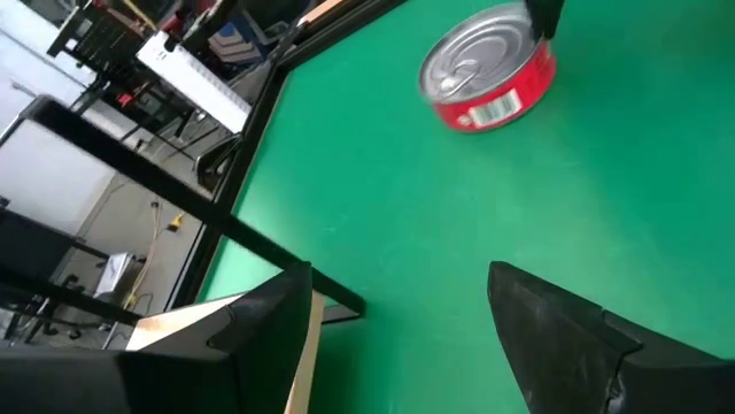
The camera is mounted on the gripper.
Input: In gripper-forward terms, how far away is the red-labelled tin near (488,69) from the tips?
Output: 5.6 inches.
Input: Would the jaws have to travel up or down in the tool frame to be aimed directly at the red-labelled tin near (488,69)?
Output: Up.
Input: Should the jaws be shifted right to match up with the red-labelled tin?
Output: Yes.
